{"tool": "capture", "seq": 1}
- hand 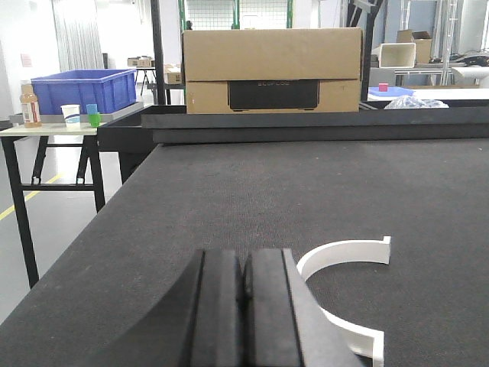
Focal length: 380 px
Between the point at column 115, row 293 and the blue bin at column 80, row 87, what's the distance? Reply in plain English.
In the real scene, the point at column 115, row 293 and the blue bin at column 80, row 87 are separated by 1.353 m, point to point.
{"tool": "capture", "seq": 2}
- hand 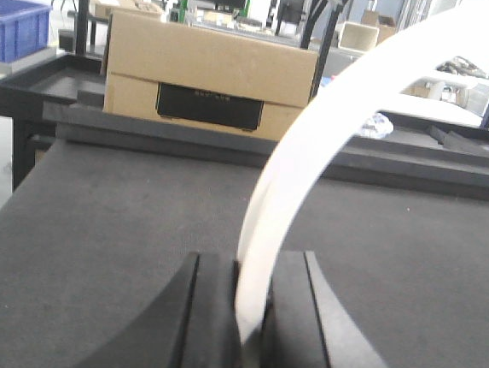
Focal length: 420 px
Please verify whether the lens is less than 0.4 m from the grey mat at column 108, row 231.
No.
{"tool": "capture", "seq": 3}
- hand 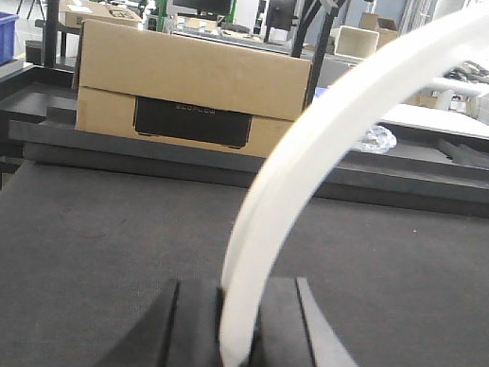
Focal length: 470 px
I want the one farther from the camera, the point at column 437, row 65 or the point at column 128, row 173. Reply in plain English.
Of the point at column 437, row 65 and the point at column 128, row 173, the one sitting further away is the point at column 128, row 173.
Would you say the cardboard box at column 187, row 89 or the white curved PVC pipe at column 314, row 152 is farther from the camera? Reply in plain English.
When the cardboard box at column 187, row 89 and the white curved PVC pipe at column 314, row 152 are compared by camera distance, the farther is the cardboard box.
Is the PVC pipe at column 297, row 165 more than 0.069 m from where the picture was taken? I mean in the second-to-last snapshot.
Yes.
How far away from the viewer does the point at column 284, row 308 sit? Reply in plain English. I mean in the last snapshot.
The point at column 284, row 308 has a depth from the camera of 0.093 m.
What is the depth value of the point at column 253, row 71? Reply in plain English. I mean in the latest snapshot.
By my estimate, the point at column 253, row 71 is 0.960 m from the camera.
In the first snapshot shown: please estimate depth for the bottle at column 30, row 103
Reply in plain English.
The range from the camera to the bottle at column 30, row 103 is 1.474 m.
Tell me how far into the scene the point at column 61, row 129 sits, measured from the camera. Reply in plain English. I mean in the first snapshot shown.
The estimated depth of the point at column 61, row 129 from the camera is 1.462 m.
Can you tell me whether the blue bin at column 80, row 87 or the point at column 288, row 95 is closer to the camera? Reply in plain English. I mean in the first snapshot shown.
In the depth comparison of the blue bin at column 80, row 87 and the point at column 288, row 95, the closer one is the point at column 288, row 95.
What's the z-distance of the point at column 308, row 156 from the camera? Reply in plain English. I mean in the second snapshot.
In camera coordinates, the point at column 308, row 156 has a depth of 0.090 m.
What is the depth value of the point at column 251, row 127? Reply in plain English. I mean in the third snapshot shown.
In camera coordinates, the point at column 251, row 127 has a depth of 1.000 m.
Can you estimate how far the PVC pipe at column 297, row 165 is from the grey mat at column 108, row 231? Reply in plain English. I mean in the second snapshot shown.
The grey mat at column 108, row 231 and the PVC pipe at column 297, row 165 sit about 0.632 m from each other.
